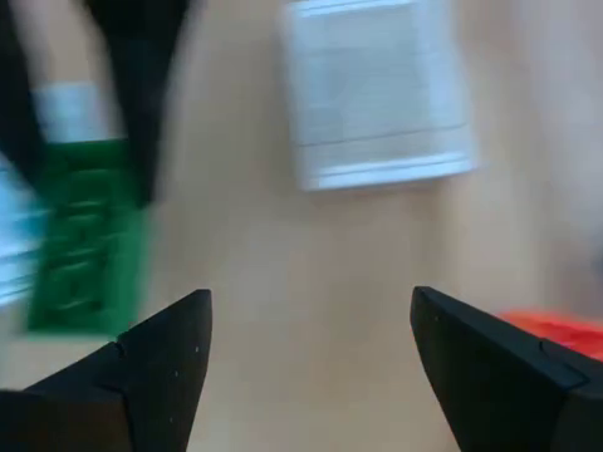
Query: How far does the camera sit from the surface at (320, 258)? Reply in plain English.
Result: The surface at (320, 258) appears at a camera distance of 7.1 inches.
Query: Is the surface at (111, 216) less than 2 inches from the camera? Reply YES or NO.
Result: NO
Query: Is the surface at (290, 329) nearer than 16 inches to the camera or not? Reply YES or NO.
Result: YES
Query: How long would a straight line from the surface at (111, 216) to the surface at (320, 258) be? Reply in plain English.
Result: The real-world distance between the surface at (111, 216) and the surface at (320, 258) is approximately 3.6 inches.
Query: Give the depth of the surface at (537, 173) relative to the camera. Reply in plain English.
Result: The estimated depth of the surface at (537, 173) from the camera is 7.4 inches.
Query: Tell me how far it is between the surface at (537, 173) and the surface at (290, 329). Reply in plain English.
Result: The actual distance between the surface at (537, 173) and the surface at (290, 329) is close to 5.1 inches.
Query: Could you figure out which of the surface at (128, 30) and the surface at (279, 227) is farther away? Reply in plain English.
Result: Of the two, the surface at (128, 30) and the surface at (279, 227), the farther is the surface at (279, 227).
